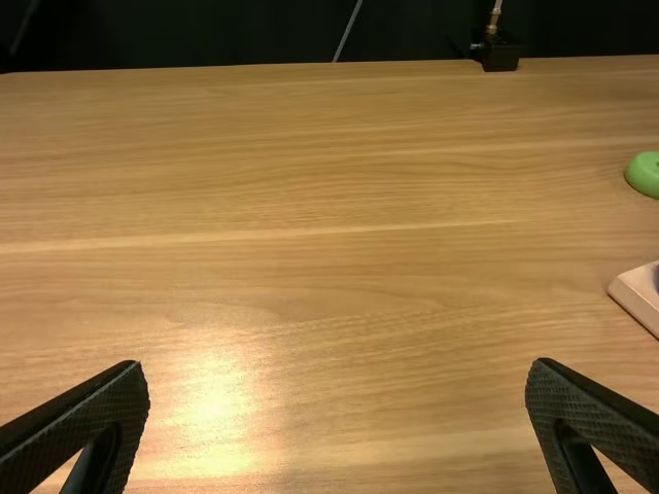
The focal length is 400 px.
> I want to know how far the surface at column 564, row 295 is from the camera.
About 10.4 inches.
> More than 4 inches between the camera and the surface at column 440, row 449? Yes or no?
Yes.
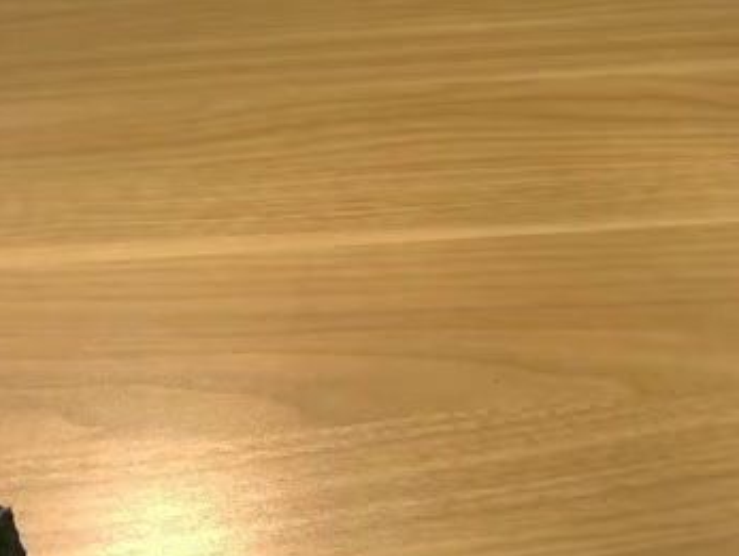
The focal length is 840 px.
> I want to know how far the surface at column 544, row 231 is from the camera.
About 12.2 inches.
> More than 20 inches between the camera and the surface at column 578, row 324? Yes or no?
No.
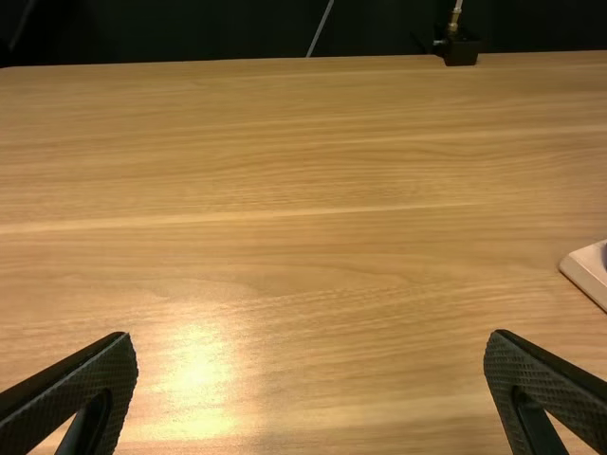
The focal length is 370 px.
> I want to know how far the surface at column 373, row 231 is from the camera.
About 11.6 inches.
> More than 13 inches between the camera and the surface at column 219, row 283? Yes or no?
No.
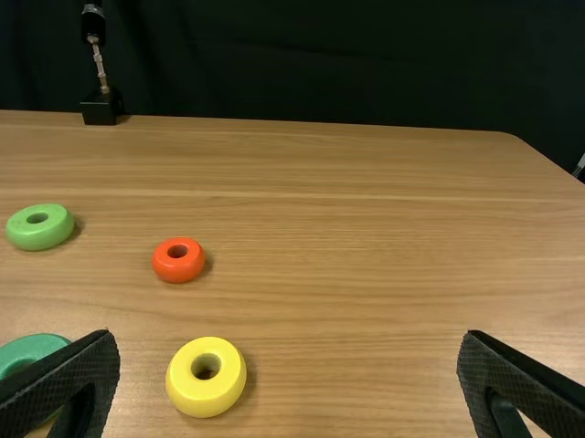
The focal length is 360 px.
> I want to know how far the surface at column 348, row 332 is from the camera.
About 10.6 inches.
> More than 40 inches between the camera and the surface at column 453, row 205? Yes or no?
No.
